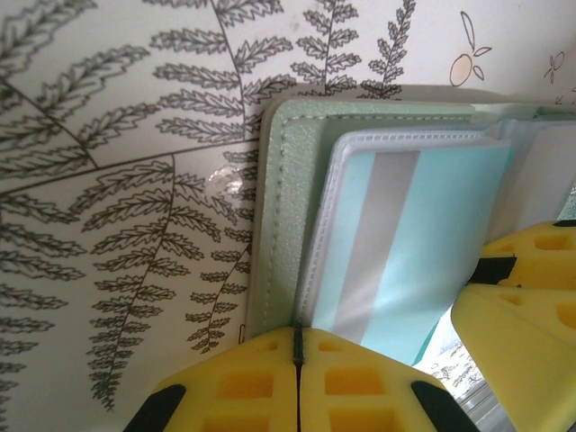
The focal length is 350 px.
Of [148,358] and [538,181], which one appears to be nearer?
[148,358]

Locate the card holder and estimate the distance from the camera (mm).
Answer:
(286,170), 68 mm

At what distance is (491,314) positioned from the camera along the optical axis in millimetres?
98

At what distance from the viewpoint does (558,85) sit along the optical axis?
0.395 feet

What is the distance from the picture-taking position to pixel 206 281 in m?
0.07

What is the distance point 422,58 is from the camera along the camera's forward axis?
0.08 metres

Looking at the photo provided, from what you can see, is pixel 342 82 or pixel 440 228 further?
pixel 440 228

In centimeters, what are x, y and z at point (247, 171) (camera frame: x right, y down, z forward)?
(-0.8, -0.9, 6.7)

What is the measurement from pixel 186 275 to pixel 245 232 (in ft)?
0.05

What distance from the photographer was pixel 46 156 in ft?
0.16

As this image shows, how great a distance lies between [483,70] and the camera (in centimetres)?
9.4

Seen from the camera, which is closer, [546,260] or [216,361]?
[216,361]

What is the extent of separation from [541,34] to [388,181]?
0.07 meters

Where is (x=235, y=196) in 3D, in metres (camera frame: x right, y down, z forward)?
(-0.011, -0.004, 0.068)

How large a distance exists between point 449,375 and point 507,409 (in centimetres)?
12.2

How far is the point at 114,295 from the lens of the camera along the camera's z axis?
0.06m

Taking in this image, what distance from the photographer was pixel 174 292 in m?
0.07

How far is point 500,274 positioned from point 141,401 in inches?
4.43
